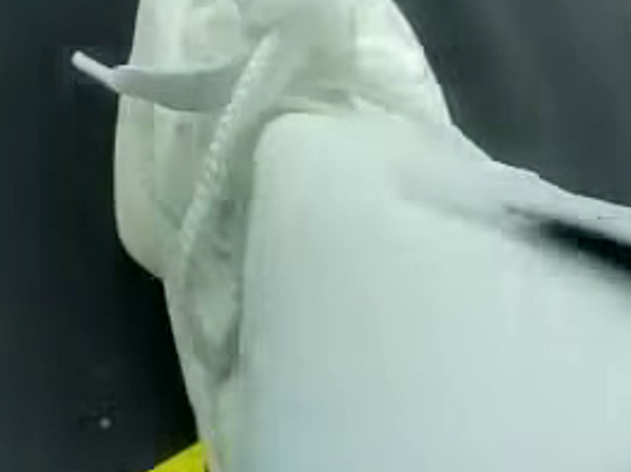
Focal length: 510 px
the point at (523, 131) depth estimate: 8.0 inches
the point at (107, 314) depth estimate: 6.7 inches
the point at (63, 446) or the point at (624, 205) in front: The point at (63, 446)
